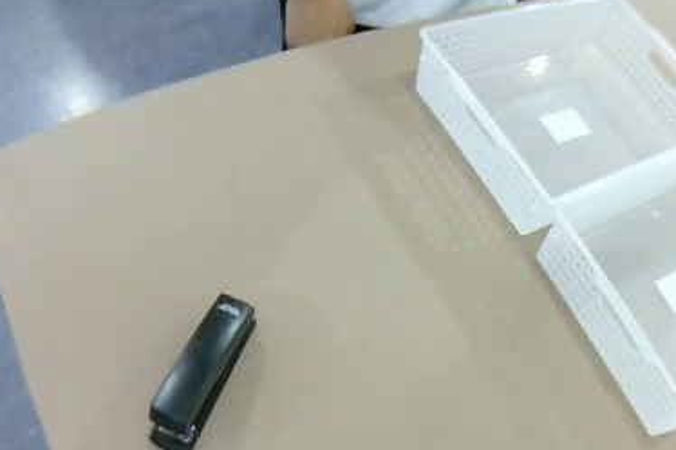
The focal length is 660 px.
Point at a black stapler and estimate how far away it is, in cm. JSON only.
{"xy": [185, 400], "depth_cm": 42.0}
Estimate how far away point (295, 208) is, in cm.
55.9
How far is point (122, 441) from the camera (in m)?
0.457
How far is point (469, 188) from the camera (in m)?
0.598
